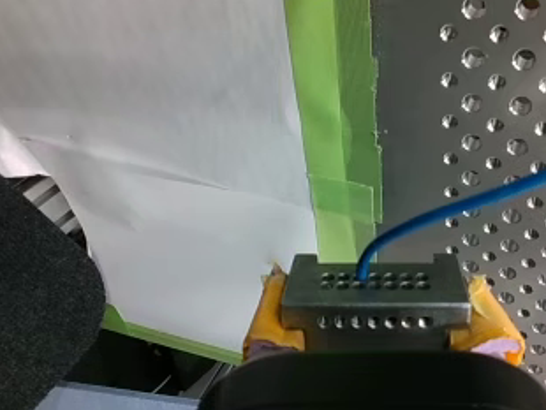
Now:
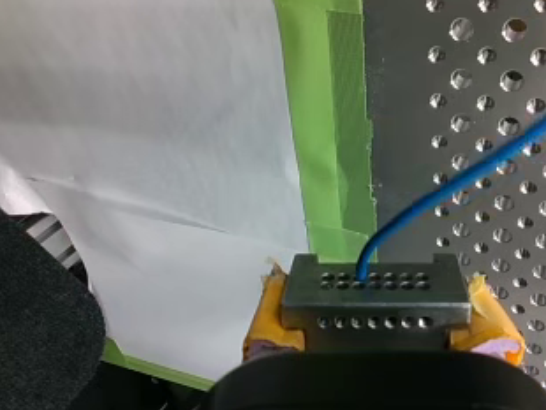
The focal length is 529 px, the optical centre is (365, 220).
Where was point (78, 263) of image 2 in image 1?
[77, 228]
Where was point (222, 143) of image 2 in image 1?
[220, 92]
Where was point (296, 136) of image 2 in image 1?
[297, 80]
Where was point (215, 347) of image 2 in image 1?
[217, 312]
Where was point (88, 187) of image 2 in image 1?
[85, 146]
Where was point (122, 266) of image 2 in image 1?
[121, 229]
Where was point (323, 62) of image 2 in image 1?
out of view
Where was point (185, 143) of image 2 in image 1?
[182, 93]
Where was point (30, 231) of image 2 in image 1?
[27, 194]
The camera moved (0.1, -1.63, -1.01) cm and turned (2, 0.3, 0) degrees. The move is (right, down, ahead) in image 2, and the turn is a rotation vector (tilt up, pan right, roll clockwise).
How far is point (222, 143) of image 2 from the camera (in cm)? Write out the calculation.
Same point in image 1: (220, 92)
Lens distortion: small
With the camera's turn undone = (220, 92) rotated by (-2, -0.3, 0) degrees = (218, 111)
Disparity in y = 111 − 143 = -32 px
Pixels from centre = 111 − 220 = -109 px
Depth = (focal length × move down − pixels from centre × move ahead) ÷ disparity = (529 × (-1.63) − (-109) × (-1.01)) ÷ (-32) = (-862.27 − 110.09) ÷ (-32) = -972.36 ÷ (-32) = 30.4 cm
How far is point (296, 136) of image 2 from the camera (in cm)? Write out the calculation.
Same point in image 1: (297, 80)
Lens distortion: small
With the camera's turn undone = (297, 80) rotated by (-2, -0.3, 0) degrees = (295, 99)
Disparity in y = 99 − 136 = -37 px
Pixels from centre = 99 − 220 = -121 px
Depth = (focal length × move down − pixels from centre × move ahead) ÷ disparity = (529 × (-1.63) − (-121) × (-1.01)) ÷ (-37) = (-862.27 − 122.21) ÷ (-37) = -984.48 ÷ (-37) = 26.6 cm
